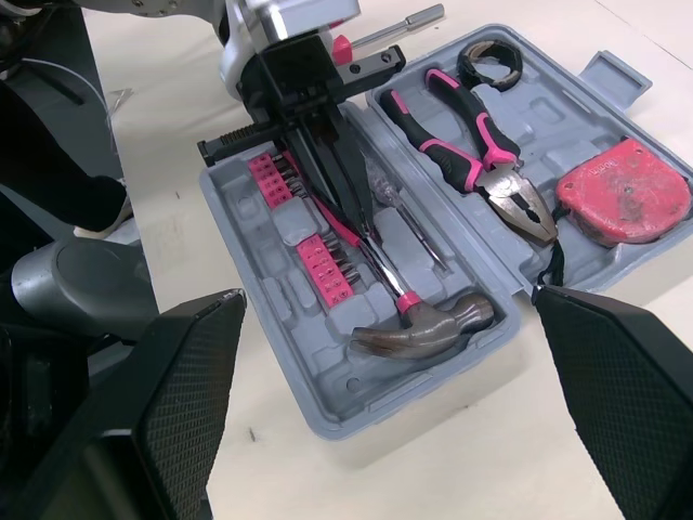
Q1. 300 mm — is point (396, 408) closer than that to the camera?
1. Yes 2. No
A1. 1. Yes

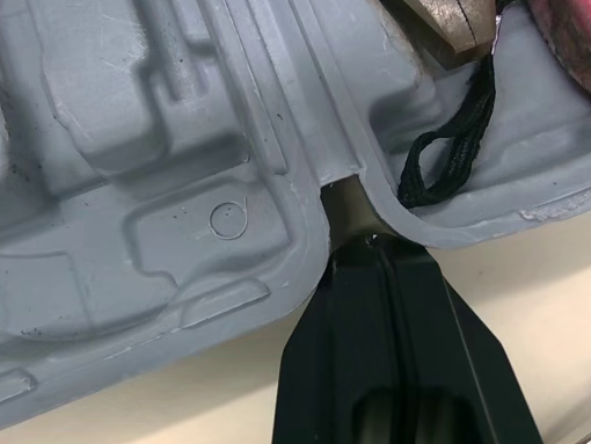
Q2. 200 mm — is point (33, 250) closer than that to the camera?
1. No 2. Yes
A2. 2. Yes

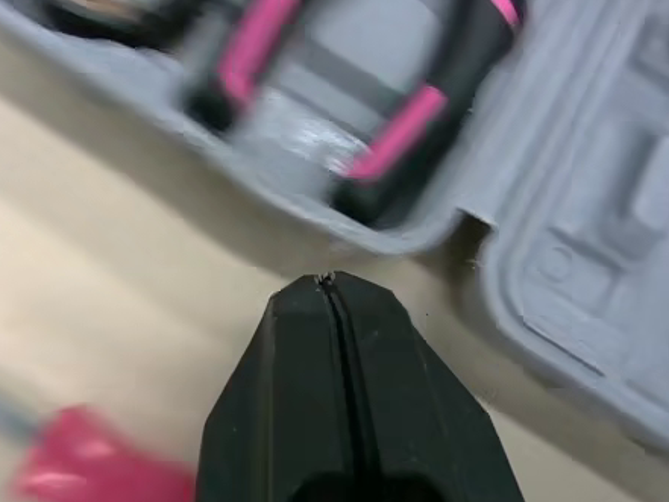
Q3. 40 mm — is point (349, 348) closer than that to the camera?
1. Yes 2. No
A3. 2. No

